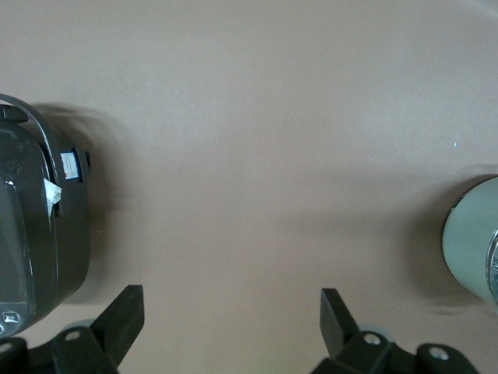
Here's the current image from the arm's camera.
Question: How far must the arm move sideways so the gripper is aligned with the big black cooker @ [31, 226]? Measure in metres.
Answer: left 0.322 metres

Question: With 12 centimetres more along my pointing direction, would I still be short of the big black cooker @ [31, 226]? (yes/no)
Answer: yes

